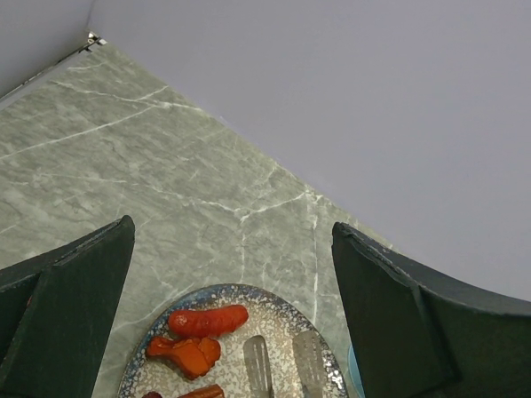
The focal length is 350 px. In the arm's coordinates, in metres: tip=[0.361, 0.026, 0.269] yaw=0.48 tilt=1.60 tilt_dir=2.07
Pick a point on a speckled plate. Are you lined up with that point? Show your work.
Speckled plate: pixel (275, 320)
Going straight down, the gripper lands at: (90, 361)
Gap right in the image ≈ 0.198 m
Gap up in the image ≈ 0.075 m
Image right, in the arm's axes = (cos(yaw), sin(yaw)) = (cos(0.48), sin(0.48)) = (0.887, 0.462)
Image up, in the arm's axes = (-sin(yaw), cos(yaw)) = (-0.462, 0.887)
Move = gap right · image right + gap up · image up = 0.198 · (0.887, 0.462) + 0.075 · (-0.462, 0.887) = (0.141, 0.158) m
Goal = tip + move = (0.361, 0.026) + (0.141, 0.158) = (0.502, 0.184) m
Length of the move = √(0.141² + 0.158²) = 0.212 m
Lined up (within 0.02 m)? 0.212 ≥ 0.02, so no
